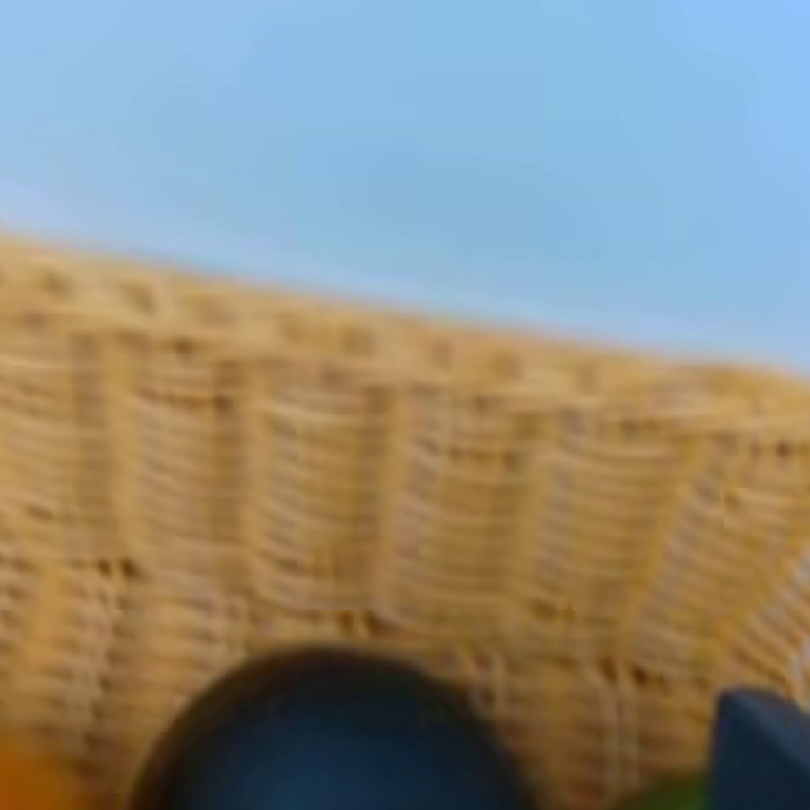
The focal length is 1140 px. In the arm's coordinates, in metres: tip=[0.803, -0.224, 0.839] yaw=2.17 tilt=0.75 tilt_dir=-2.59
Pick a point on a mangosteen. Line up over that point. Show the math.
Mangosteen: pixel (324, 763)
Going straight down, the gripper lands at: (314, 799)
Offset right in the picture ≈ 0.002 m
Offset up in the picture ≈ 0.005 m
Picture right, in the arm's axes = (cos(yaw), sin(yaw)) = (cos(2.17), sin(2.17)) = (-0.564, 0.826)
Picture up, in the arm's axes = (-sin(yaw), cos(yaw)) = (-0.826, -0.564)
Move = offset right × picture right + offset up × picture up = 0.002 × (-0.564, 0.826) + 0.005 × (-0.826, -0.564) = (-0.005, -0.001) m
Target = tip + move = (0.803, -0.224) + (-0.005, -0.001) = (0.798, -0.225) m
Length of the move = √((-0.005)² + (-0.001)²) = 0.005 m
Lined up already (within 0.02 m)? 0.005 < 0.02, so yes
